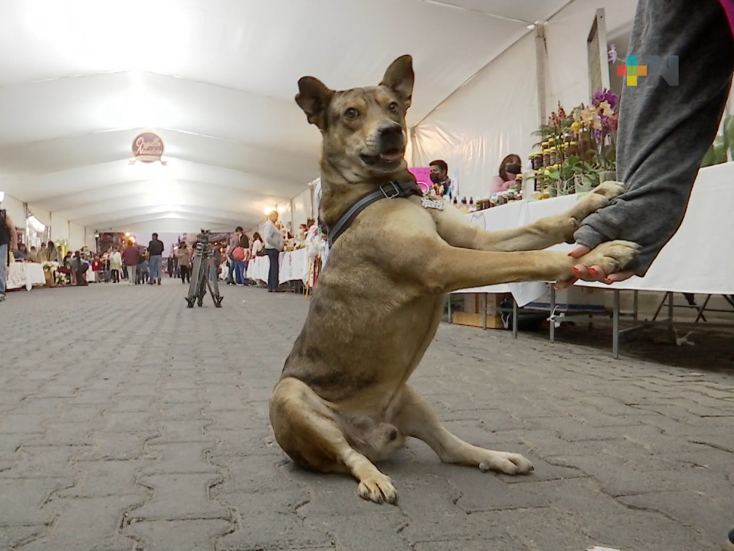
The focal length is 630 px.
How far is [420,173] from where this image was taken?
795cm

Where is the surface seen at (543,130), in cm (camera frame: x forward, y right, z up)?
(593, 165, 135)

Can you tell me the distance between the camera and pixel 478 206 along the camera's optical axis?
7293 millimetres

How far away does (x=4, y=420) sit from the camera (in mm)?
3271

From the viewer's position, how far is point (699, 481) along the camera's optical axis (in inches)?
89.4

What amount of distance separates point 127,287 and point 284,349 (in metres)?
20.6

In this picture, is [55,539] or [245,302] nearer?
[55,539]

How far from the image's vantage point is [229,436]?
302cm

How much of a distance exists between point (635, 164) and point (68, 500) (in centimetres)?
207

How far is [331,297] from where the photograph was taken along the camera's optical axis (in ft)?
8.02

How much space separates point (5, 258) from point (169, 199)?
60.9 feet

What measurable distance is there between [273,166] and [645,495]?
1866cm

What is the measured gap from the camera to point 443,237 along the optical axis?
8.28 ft

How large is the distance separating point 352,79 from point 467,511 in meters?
10.4

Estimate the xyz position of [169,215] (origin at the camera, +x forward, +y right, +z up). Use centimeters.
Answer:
(4166, -1305, 396)

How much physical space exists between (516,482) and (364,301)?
86cm

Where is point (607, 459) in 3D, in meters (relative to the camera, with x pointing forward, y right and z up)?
(2.58, 0.98, -0.75)

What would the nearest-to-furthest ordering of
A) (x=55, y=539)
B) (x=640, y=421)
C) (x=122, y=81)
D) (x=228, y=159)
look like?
1. (x=55, y=539)
2. (x=640, y=421)
3. (x=122, y=81)
4. (x=228, y=159)

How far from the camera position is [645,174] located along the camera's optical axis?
1.62 m

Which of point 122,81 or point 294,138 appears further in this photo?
point 294,138

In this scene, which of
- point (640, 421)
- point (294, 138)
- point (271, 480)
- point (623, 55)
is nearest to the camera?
point (271, 480)

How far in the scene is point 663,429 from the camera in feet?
10.0
